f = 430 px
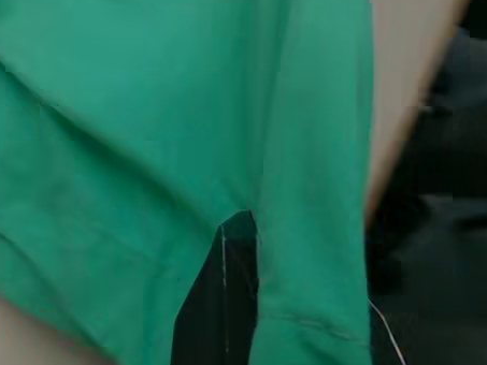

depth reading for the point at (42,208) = 158mm.
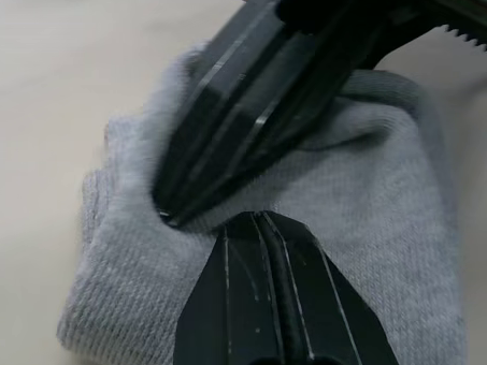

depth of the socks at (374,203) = 99mm.
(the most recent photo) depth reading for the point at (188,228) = 91mm.
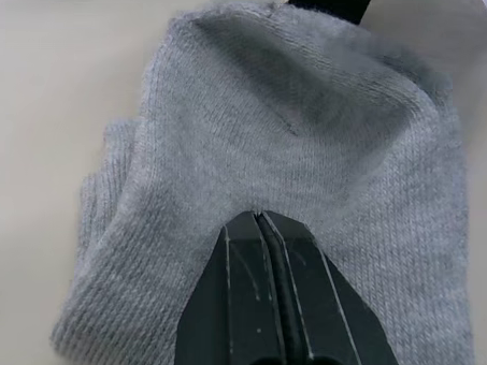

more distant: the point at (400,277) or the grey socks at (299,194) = The grey socks at (299,194).
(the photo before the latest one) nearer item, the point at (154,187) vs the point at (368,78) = The point at (154,187).
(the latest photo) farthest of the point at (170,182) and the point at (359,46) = The point at (359,46).
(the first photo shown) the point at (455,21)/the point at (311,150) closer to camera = The point at (311,150).
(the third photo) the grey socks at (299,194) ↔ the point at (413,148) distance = 29mm.
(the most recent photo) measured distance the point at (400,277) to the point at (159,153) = 59mm.
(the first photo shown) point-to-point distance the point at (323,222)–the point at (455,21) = 224mm.
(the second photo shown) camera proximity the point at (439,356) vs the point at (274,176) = The point at (439,356).
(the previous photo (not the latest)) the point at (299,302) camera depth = 64mm.
